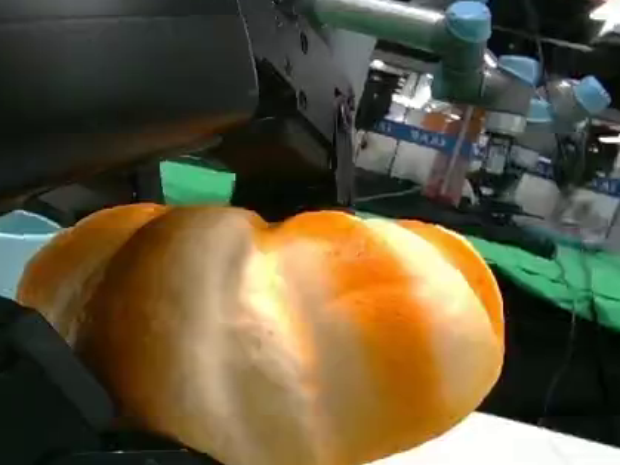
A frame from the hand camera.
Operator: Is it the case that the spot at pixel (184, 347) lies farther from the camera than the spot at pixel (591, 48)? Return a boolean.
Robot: False
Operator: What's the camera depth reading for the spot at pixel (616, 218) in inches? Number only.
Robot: 235.3
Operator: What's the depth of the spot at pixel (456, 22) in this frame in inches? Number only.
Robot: 39.9
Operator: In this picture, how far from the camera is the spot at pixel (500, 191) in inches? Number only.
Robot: 47.0
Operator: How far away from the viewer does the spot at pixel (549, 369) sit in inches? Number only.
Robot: 28.3
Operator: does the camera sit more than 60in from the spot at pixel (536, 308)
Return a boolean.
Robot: False
